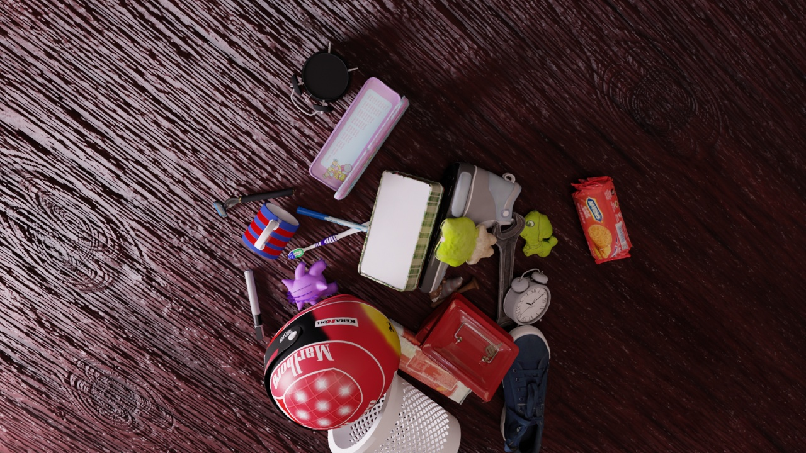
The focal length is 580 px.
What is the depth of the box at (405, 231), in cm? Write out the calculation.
Edge pixels: (414, 175), (385, 285)
True size ~ 20.7 cm
Apparent size = sqrt((414 - 385)**2 + (285 - 175)**2) = 114 px
Depth = focal length * true size / apparent size = 580 * 20.7 / 114 = 105.3 cm
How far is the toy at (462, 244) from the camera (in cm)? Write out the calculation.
Edge pixels: (438, 241), (496, 241)
True size ~ 10.2 cm
Apparent size = 496 - 438 = 58 px
Depth = focal length * true size / apparent size = 580 * 10.2 / 58 = 102.0 cm
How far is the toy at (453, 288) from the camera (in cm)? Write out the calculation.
Edge pixels: (430, 297), (474, 278)
True size ~ 9.5 cm
Apparent size = sqrt((474 - 430)**2 + (297 - 278)**2) = 48 px
Depth = focal length * true size / apparent size = 580 * 9.5 / 48 = 114.8 cm
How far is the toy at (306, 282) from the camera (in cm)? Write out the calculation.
Edge pixels: (284, 285), (326, 264)
True size ~ 8.8 cm
Apparent size = sqrt((326 - 284)**2 + (285 - 264)**2) = 47 px
Depth = focal length * true size / apparent size = 580 * 8.8 / 47 = 108.6 cm
